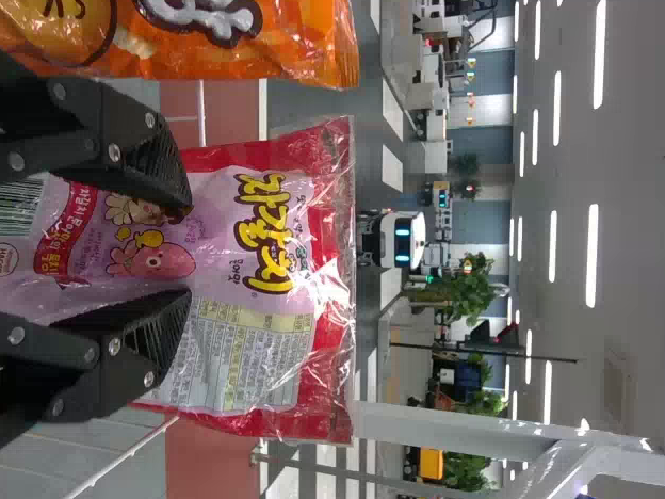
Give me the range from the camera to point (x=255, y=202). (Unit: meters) 0.199
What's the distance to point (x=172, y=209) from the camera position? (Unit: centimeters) 18.3
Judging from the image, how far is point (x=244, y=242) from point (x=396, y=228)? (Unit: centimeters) 406.6
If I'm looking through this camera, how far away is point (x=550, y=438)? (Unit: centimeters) 20.6
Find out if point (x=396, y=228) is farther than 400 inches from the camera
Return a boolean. false
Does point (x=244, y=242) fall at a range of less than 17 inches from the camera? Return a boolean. true
